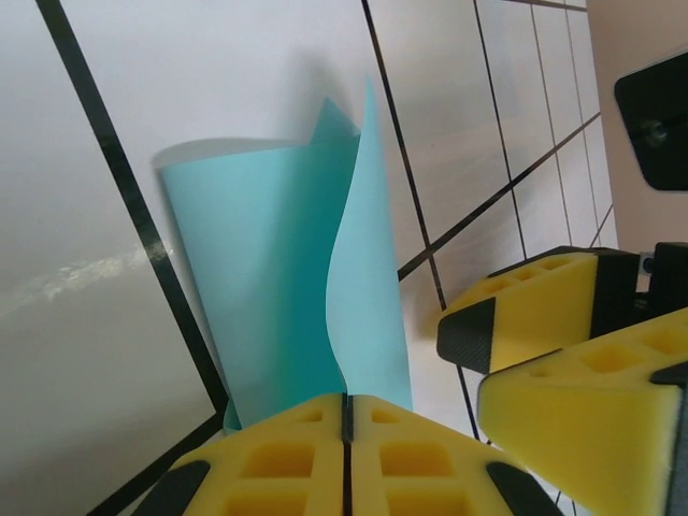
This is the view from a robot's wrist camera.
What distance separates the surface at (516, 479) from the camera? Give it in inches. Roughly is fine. Roughly 2 inches
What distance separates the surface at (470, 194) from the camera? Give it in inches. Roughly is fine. Roughly 8 inches
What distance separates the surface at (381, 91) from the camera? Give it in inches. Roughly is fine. Roughly 6 inches
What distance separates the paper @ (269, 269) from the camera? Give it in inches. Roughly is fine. Roughly 4 inches
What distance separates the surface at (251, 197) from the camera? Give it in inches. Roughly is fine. Roughly 4 inches
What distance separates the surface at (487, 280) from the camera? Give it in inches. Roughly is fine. Roughly 7 inches
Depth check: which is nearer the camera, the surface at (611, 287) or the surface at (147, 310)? The surface at (147, 310)
